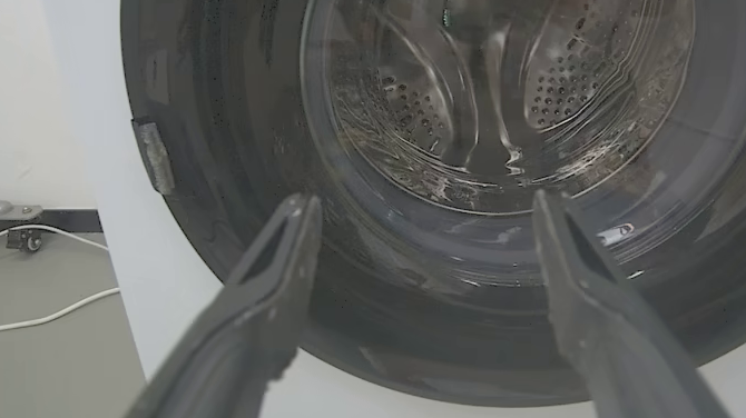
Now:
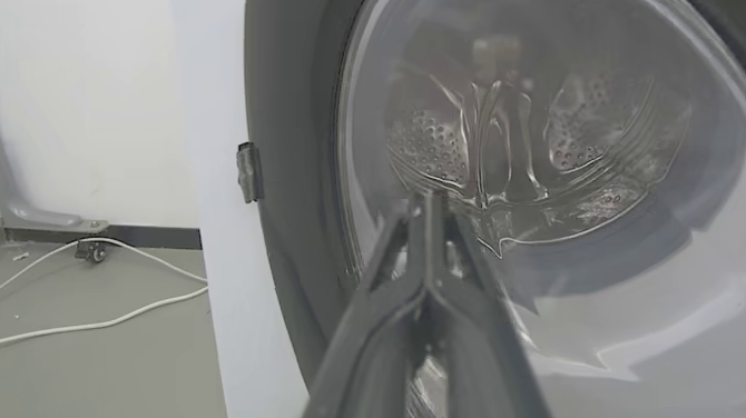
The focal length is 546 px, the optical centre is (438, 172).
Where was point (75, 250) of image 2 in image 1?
[5, 240]
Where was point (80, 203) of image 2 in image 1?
[9, 188]
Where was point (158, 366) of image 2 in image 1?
[99, 366]
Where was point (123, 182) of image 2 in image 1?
[54, 163]
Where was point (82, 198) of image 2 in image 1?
[11, 182]
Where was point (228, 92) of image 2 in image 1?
[117, 47]
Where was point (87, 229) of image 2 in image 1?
[18, 216]
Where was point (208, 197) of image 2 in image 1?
[108, 181]
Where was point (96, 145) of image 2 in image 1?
[20, 122]
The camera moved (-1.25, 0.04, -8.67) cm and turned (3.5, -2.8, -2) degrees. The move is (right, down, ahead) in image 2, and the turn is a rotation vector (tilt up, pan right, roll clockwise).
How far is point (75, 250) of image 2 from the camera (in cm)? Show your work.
Same point in image 1: (5, 240)
Lens distortion: too large to triangulate
Depth ≈ 113.3 cm
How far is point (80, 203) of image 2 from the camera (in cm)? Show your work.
Same point in image 1: (9, 188)
Lens distortion: too large to triangulate
Depth ≈ 114.6 cm
